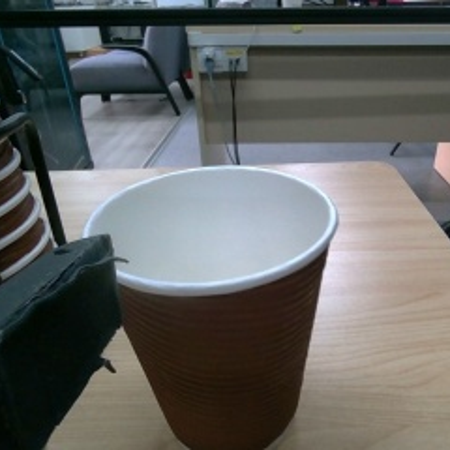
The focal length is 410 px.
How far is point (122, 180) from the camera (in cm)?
44.9
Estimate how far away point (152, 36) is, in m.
3.089
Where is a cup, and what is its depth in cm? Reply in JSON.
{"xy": [220, 229], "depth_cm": 19.6}
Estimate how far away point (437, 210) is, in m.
1.783
